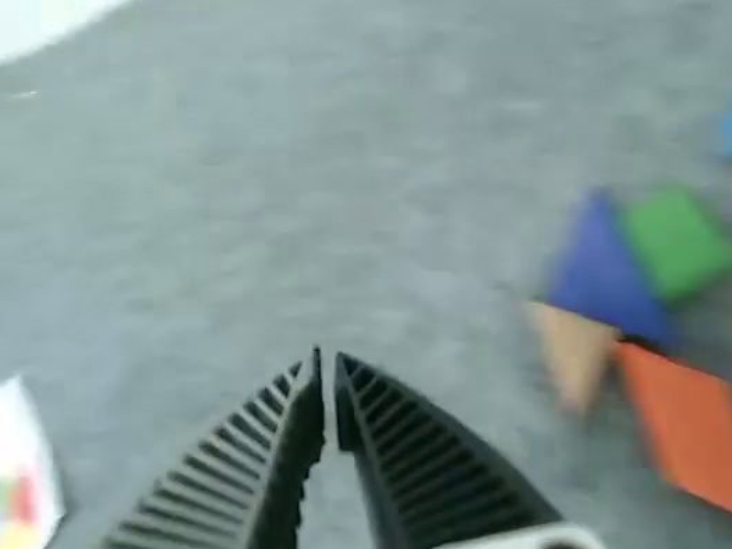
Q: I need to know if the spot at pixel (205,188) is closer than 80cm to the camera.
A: yep
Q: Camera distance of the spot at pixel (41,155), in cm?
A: 41.5cm
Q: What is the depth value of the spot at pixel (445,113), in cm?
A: 28.8cm
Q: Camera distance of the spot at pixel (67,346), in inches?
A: 13.6in
